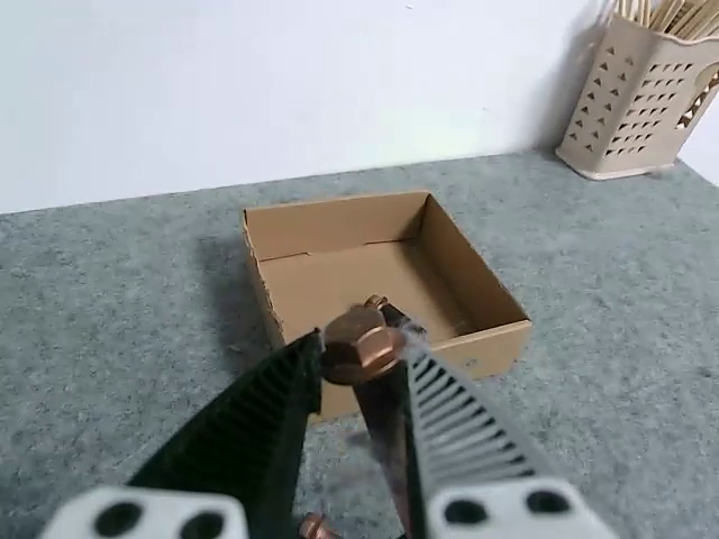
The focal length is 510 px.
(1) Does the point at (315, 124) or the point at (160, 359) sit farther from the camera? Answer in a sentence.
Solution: The point at (315, 124) is deeper.
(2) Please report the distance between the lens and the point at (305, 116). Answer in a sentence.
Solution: I'd estimate 453 mm.
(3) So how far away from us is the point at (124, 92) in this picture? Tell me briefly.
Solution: About 378 mm.
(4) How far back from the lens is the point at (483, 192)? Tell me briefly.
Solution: Close to 517 mm.
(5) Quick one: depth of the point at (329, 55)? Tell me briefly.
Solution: 425 mm or so.
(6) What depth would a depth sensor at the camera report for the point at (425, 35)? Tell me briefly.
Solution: Looks like 450 mm.
